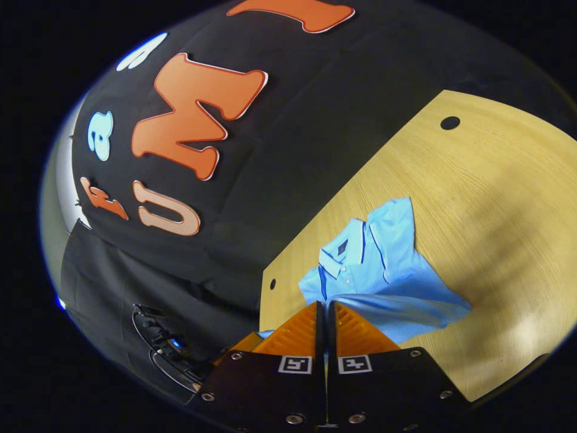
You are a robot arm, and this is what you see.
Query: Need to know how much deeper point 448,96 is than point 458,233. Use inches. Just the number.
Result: 3.1
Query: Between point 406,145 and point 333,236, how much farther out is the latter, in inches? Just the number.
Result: 4.6
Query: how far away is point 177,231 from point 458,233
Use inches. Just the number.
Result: 33.6
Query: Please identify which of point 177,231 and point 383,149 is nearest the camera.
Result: point 383,149
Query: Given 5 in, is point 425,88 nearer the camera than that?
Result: No
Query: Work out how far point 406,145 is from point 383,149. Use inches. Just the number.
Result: 3.4
